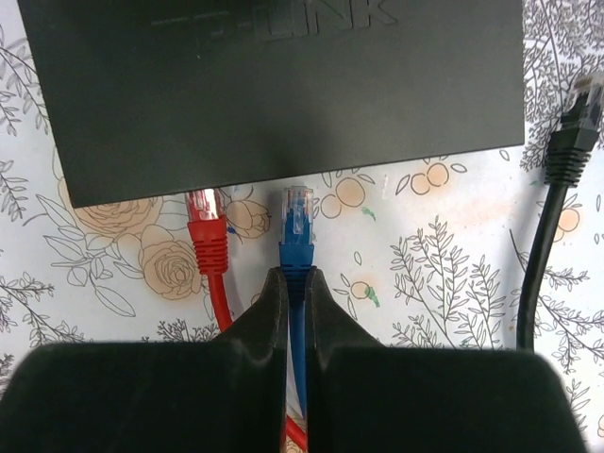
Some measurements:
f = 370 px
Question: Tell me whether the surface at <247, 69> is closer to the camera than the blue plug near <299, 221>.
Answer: Yes.

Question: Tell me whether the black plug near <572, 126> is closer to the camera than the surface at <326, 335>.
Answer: No.

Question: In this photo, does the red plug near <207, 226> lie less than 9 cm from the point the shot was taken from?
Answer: No.

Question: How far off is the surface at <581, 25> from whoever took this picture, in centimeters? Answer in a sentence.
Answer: Measured from the camera, the surface at <581, 25> is 14.2 cm away.

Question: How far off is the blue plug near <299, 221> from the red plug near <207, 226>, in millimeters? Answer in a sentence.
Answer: distance from the red plug near <207, 226> to the blue plug near <299, 221> is roughly 35 mm

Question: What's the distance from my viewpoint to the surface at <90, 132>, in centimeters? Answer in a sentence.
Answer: Seen from the camera, the surface at <90, 132> lies at a depth of 12.3 cm.

